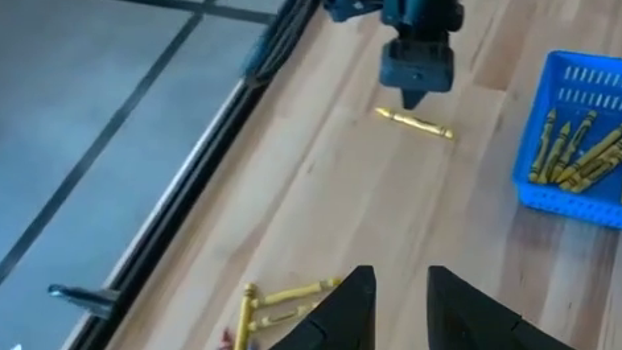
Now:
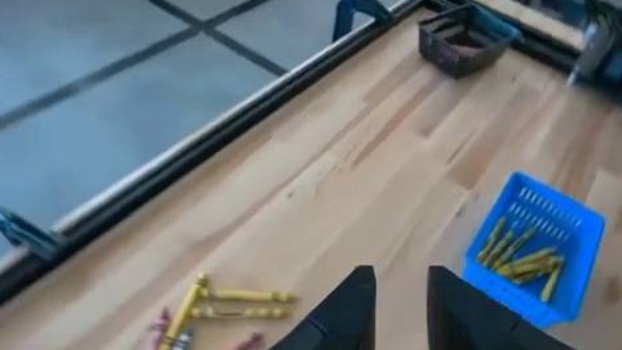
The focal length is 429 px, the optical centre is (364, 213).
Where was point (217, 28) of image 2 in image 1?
[217, 2]
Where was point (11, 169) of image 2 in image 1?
[101, 210]
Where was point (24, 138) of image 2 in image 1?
[99, 179]
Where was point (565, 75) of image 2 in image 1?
out of view
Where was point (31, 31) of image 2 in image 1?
[65, 79]
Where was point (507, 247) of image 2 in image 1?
[567, 145]
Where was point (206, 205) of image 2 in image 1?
[232, 212]
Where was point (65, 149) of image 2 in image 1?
[134, 177]
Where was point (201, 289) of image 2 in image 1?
[251, 301]
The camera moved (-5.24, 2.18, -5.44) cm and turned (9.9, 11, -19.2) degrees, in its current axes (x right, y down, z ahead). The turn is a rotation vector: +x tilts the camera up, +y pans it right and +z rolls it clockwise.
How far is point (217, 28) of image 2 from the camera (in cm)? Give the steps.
In image 1: (217, 2)
Lens distortion: small
With the camera's turn undone = (217, 2) rotated by (-9.9, -11, 19.2) degrees = (203, 27)
Disparity in x = 203 - 217 = -14 px
Pixels from centre = 203 - 364 = -161 px
Depth = (focal length · move right - pixels from centre · move ahead) / disparity = (429 · (-5.24) - (-161) · (-5.44)) / (-14) = (-2247.96 - 875.84) / (-14) = -3123.8 / (-14) = 223.1 cm
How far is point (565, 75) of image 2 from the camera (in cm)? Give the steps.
In image 1: out of view, so can't triangulate
Depth by eye ≈ 76.1 cm
